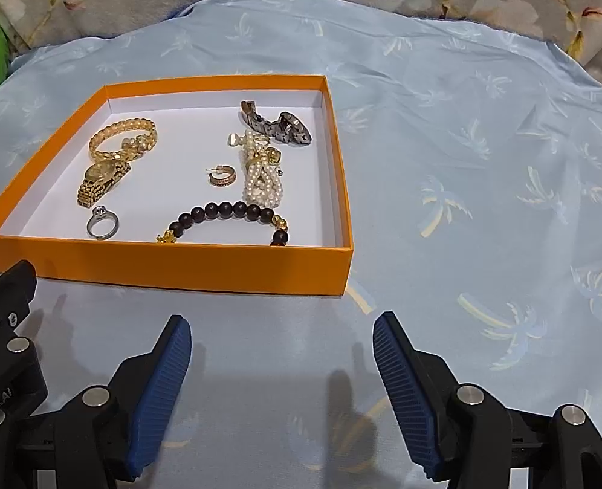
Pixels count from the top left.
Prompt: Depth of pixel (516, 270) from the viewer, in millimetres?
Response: 185 millimetres

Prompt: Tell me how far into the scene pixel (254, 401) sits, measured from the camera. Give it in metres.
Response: 0.136 metres

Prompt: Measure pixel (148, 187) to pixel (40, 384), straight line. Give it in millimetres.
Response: 171 millimetres

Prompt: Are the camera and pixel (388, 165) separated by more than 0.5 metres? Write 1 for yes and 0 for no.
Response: 0

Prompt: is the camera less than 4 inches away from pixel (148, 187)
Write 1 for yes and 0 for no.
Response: 0

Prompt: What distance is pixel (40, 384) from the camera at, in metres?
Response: 0.082 metres

